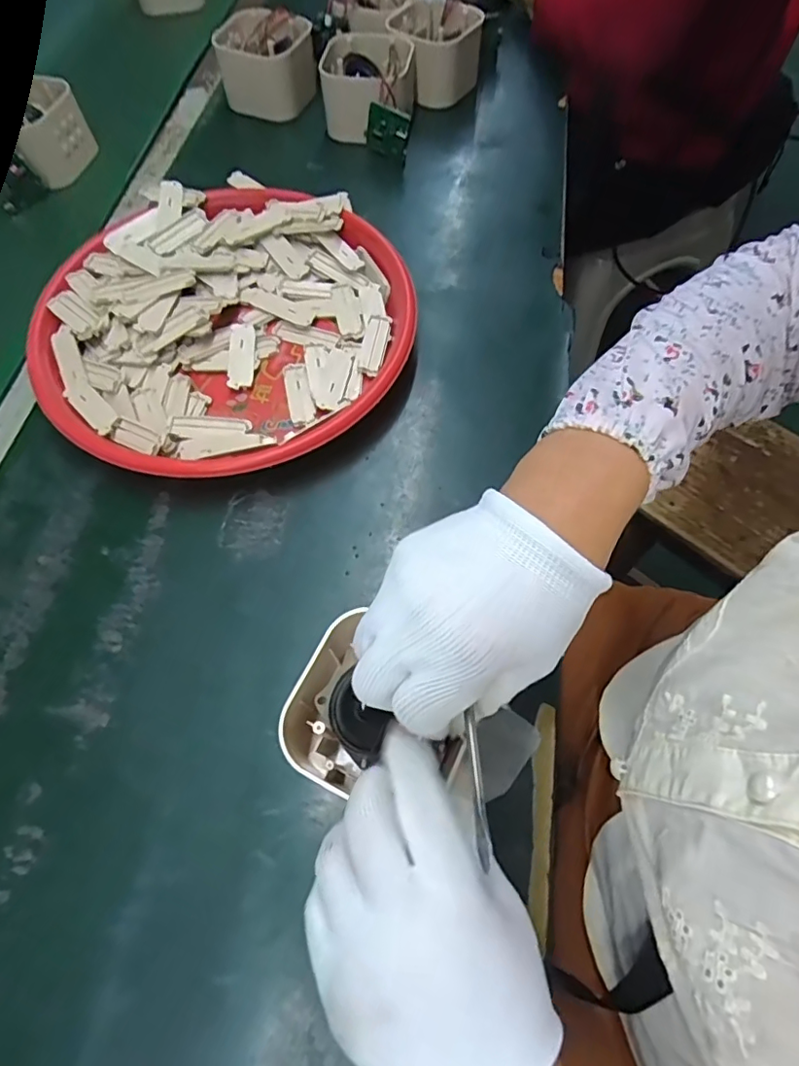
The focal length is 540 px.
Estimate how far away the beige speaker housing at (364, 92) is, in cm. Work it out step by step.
Opposite edges: (363, 32), (363, 144)
Actual size ≈ 11.7 cm
Size in the image = 144 - 32 = 112 px
Distance = focal length * actual size / size in the image = 540 * 11.7 / 112 = 56.4 cm
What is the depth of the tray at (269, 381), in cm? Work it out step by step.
Opposite edges: (26, 332), (417, 332)
Actual size ≈ 31.6 cm
Size in the image = 417 - 26 = 391 px
Distance = focal length * actual size / size in the image = 540 * 31.6 / 391 = 43.6 cm
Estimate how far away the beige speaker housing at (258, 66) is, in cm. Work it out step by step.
Opposite edges: (264, 7), (264, 120)
Actual size ≈ 12.2 cm
Size in the image = 120 - 7 = 113 px
Distance = focal length * actual size / size in the image = 540 * 12.2 / 113 = 58.3 cm
